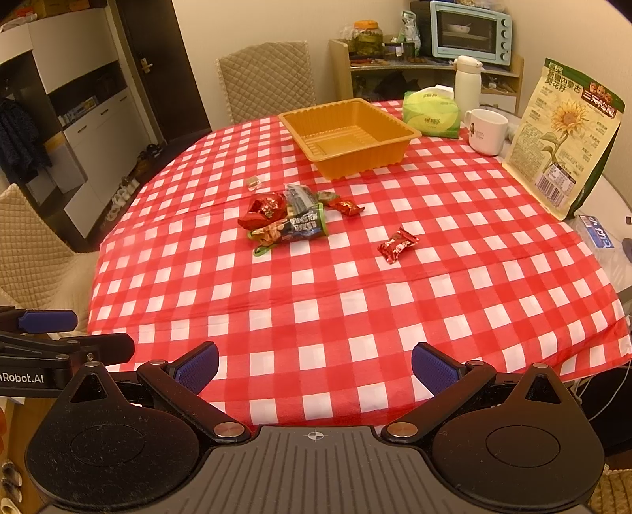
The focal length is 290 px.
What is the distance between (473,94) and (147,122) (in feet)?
10.915

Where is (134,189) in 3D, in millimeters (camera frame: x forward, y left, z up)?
(2267, 1668, 768)

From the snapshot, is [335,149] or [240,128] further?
[240,128]

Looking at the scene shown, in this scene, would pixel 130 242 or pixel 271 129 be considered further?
pixel 271 129

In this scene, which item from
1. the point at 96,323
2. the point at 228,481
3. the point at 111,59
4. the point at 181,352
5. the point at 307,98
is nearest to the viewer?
the point at 228,481

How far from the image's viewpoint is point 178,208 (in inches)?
21.29

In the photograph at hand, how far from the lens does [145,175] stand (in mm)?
2495

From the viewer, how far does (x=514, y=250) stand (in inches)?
13.85

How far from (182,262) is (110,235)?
26.5 centimetres

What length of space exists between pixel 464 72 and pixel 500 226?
448 millimetres

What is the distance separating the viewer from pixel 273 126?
0.740 metres

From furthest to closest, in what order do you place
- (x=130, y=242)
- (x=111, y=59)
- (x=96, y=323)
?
(x=111, y=59), (x=130, y=242), (x=96, y=323)

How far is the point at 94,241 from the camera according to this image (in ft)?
6.199

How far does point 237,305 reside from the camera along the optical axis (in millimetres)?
361

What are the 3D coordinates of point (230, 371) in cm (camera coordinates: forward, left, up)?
(30.8, 9.6, -10.9)

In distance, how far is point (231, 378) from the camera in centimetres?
30.3

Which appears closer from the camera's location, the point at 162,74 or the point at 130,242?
the point at 130,242

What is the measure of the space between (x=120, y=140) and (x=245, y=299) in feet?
9.554

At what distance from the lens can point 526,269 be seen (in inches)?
12.98

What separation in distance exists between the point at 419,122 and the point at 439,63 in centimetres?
81.9

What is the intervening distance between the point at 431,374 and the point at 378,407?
0.177 m

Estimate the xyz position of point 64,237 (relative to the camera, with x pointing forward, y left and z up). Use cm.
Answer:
(169.1, 198.8, 29.0)

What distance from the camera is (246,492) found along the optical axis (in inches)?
1.54
